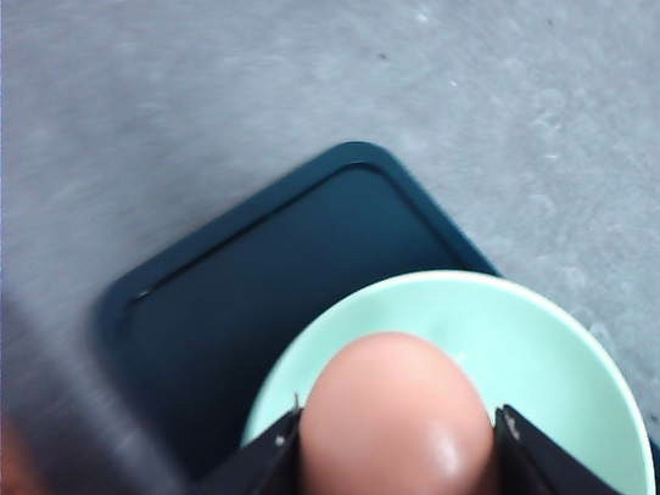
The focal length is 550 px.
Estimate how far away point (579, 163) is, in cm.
30.9
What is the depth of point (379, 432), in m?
0.106
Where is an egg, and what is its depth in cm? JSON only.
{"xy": [402, 491], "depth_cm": 9.8}
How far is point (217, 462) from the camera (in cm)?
23.5
